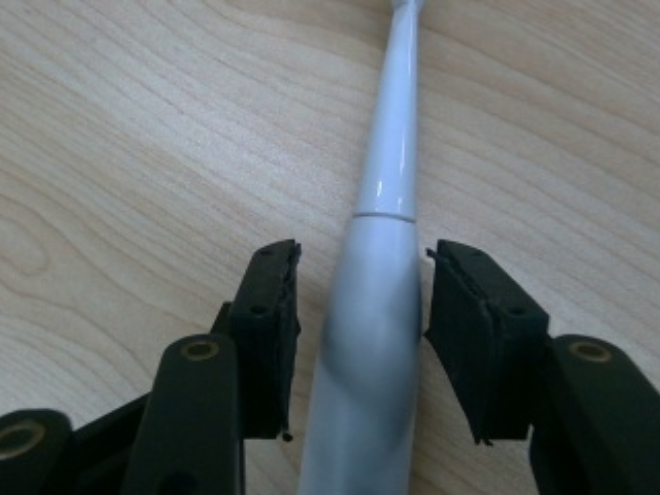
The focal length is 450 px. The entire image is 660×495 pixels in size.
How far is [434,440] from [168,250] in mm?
88

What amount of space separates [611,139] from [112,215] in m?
0.141

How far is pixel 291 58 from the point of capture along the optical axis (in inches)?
5.12

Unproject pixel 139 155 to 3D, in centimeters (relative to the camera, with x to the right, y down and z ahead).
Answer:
(-5.5, -2.7, 12.9)

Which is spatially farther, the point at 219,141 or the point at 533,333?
the point at 219,141

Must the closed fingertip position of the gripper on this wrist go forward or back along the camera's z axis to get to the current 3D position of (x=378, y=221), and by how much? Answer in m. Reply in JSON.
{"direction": "back", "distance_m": 0.022}

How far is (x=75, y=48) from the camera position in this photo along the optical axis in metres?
0.134

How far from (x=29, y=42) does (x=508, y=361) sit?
0.519ft

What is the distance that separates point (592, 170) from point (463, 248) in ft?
0.189

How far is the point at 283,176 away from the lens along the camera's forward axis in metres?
0.126

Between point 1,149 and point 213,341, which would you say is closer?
point 213,341

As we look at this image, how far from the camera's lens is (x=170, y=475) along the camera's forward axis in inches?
1.88

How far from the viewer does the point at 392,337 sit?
8.6 cm

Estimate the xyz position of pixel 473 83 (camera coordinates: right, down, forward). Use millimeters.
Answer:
(40, -46, 126)

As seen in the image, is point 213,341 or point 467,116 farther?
point 467,116

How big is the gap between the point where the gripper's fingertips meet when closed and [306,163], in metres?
0.036

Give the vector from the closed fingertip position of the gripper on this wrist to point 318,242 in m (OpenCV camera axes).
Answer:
(-0.011, -0.008, 0.011)

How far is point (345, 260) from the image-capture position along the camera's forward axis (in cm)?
9.1

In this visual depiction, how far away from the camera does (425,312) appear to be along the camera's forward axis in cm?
10.7

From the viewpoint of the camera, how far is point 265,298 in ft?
0.246

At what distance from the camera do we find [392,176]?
0.312 ft

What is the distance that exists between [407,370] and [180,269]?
0.231 ft

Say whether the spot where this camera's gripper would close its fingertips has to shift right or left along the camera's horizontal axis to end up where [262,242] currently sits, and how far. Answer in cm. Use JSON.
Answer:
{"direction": "left", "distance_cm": 2.7}

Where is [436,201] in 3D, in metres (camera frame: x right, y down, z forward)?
(0.029, -0.013, 0.123)

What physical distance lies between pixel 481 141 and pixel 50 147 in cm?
12.5
